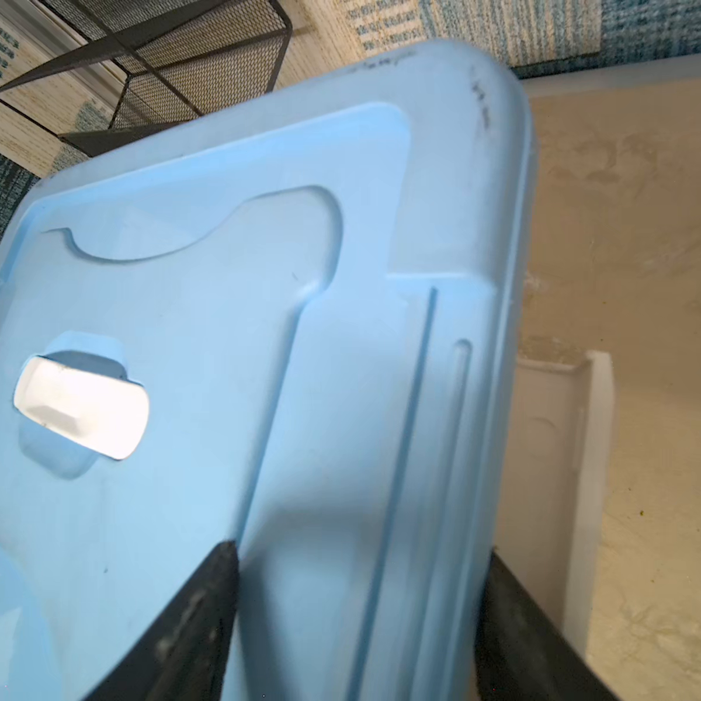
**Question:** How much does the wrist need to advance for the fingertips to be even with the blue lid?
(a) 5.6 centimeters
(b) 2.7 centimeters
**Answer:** (a)

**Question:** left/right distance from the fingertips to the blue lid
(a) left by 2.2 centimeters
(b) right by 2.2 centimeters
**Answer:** (a)

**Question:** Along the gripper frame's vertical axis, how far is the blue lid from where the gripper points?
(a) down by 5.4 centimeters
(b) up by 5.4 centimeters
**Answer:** (b)

